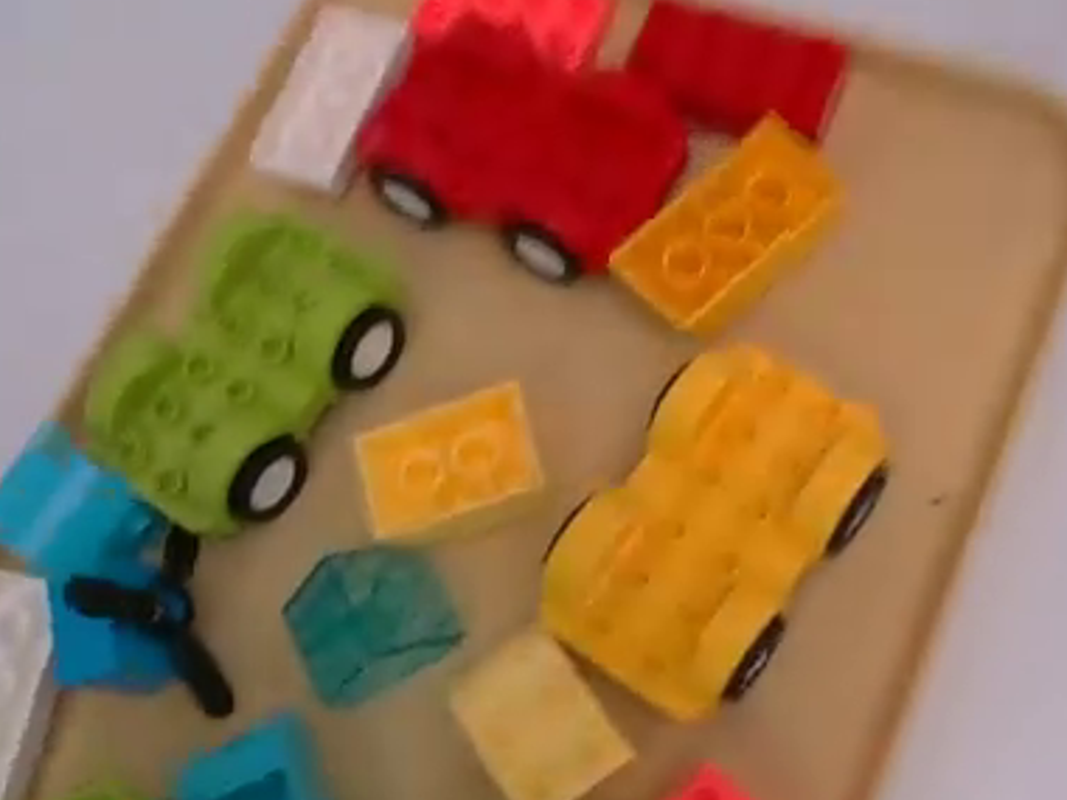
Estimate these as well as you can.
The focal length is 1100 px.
Which would be the incorrect pick if the instruction was 'take the one on the left in this view', the teal block at <369, 616> or the smaller yellow brick at <532, 714>?
the smaller yellow brick
With x increasing toward the image's left edge, which of the smaller yellow brick at <532, 714> or the teal block at <369, 616> has the larger x?
the teal block
